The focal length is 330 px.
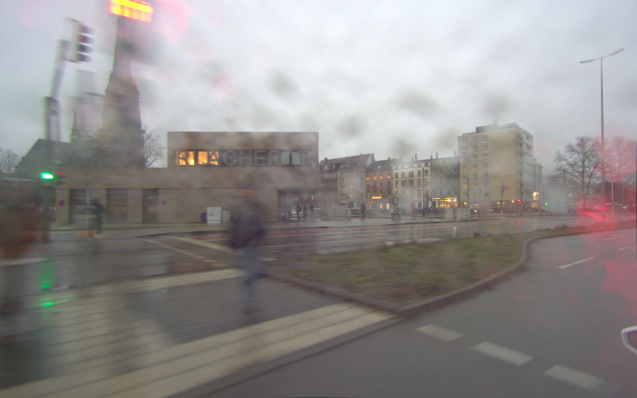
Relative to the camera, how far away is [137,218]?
9.65 feet

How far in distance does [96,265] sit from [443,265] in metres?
13.5

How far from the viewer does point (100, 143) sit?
5378mm

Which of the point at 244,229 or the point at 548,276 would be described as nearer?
the point at 244,229

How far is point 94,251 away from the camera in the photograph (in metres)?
13.7

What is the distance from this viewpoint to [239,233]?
4.56 m

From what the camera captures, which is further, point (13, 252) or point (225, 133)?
point (225, 133)

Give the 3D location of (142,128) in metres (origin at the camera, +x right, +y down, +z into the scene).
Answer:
(-1.65, -0.65, 3.03)

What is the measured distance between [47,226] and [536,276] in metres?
8.36

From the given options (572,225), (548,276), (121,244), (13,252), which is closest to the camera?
(121,244)

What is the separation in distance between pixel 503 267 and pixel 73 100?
864 cm

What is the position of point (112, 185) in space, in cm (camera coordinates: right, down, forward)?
(-1749, -129, 2747)

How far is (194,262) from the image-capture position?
27645 millimetres

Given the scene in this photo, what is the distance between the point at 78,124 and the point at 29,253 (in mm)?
2422

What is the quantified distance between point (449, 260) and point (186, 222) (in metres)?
24.6

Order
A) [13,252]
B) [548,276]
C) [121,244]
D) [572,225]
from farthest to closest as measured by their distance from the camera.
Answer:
1. [572,225]
2. [548,276]
3. [13,252]
4. [121,244]

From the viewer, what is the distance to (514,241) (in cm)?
1205

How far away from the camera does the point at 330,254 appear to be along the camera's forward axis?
27.7 feet

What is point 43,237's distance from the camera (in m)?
3.79

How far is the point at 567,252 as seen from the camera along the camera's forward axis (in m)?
10.2

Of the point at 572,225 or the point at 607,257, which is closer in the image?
the point at 607,257

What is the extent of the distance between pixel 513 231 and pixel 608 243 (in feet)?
16.1

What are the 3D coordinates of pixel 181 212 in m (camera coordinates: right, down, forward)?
(-11.90, 0.88, 27.91)
